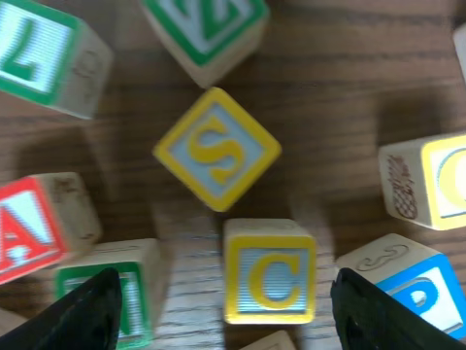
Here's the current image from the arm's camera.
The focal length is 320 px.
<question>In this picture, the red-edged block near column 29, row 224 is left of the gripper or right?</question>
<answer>Left</answer>
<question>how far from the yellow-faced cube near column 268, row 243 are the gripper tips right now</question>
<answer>20mm</answer>
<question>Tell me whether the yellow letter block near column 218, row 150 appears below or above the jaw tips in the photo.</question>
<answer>Above</answer>
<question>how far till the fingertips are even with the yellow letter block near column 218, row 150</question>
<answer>24mm</answer>
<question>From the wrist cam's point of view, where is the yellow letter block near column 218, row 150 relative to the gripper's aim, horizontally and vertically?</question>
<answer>Left 1mm, up 35mm</answer>
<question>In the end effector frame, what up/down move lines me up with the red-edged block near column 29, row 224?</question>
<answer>Up 14mm</answer>
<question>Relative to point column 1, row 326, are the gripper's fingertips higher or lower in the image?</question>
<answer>Higher</answer>
